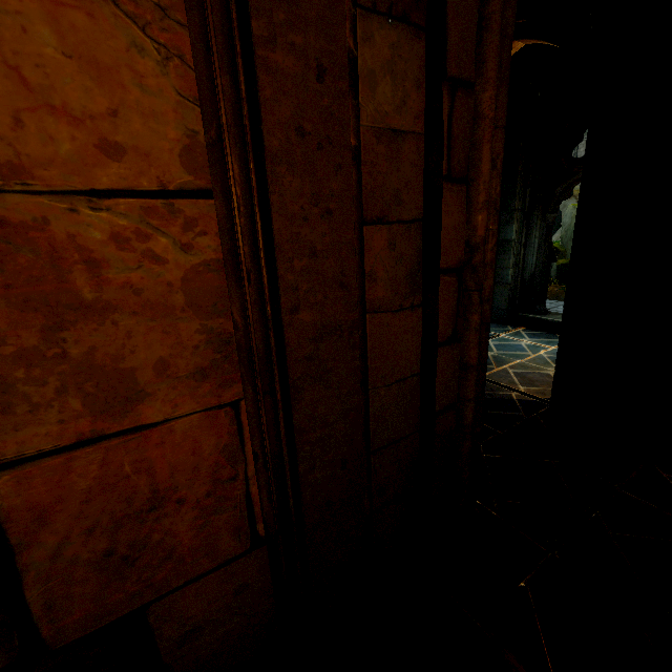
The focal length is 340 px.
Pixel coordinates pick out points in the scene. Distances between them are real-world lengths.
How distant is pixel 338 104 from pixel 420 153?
1.63 feet

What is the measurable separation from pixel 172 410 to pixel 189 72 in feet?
3.35

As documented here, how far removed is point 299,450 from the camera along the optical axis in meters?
1.28

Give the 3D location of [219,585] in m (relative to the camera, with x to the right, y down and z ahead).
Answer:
(-0.48, 1.03, 1.38)

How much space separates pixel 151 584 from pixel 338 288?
4.19 ft

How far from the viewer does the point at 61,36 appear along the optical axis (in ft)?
2.65

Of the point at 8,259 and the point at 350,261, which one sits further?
the point at 350,261

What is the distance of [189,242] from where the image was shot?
41.2 inches

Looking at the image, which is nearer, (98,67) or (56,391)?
(98,67)

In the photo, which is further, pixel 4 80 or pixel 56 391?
pixel 56 391

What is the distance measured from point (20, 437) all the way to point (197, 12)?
1273 millimetres

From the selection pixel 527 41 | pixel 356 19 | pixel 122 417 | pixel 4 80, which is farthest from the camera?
pixel 527 41

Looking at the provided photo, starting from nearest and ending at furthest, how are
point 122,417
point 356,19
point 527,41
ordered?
1. point 122,417
2. point 356,19
3. point 527,41

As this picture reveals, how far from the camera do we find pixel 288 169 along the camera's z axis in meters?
1.03

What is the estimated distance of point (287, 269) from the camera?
1098mm

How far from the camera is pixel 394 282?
4.92 ft

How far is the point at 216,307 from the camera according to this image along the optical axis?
113 centimetres

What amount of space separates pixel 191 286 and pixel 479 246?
1.24 metres

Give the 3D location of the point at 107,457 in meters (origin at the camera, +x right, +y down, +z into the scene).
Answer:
(-0.72, 0.38, 1.06)

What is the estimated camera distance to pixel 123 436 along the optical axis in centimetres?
107

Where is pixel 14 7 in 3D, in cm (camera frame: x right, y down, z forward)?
(-73, -74, 76)

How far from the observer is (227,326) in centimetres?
117

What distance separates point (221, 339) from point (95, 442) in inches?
19.0
